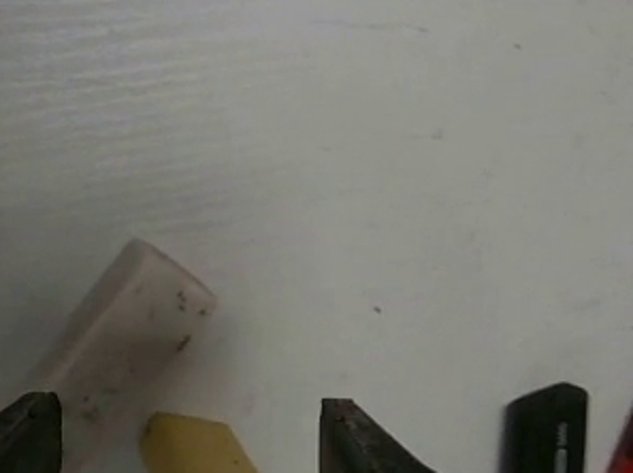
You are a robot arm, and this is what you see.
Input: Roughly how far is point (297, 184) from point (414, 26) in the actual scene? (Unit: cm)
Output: Measured point to point, point (297, 184) and point (414, 26) are 4.1 cm apart.
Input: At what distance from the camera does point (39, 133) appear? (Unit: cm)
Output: The distance between the camera and point (39, 133) comes out to 15.7 cm.
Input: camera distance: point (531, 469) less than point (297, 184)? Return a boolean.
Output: false
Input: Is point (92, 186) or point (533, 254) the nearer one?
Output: The nearer to the camera, of point (92, 186) and point (533, 254), is point (92, 186).
